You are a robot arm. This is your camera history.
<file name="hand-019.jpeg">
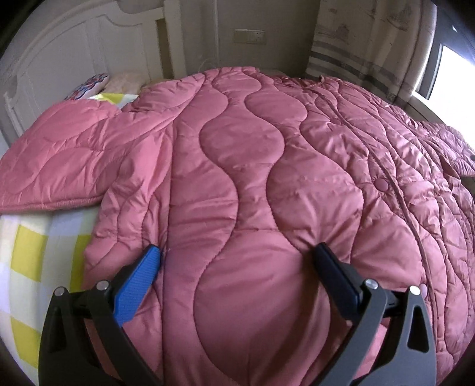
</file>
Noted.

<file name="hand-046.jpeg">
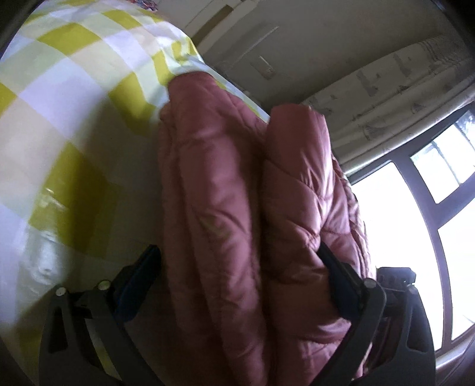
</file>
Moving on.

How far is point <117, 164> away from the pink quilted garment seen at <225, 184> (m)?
0.091 m or so.

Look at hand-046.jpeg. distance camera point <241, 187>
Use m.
0.087 m.

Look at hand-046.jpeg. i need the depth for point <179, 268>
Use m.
0.085 m or so.

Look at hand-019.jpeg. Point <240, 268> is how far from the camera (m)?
Estimated at 0.095 m.

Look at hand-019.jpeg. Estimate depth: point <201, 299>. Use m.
That's 0.086 m.

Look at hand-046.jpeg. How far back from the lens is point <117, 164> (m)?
The depth is 0.113 m.

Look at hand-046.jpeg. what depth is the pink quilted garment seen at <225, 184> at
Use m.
That's 0.082 m.

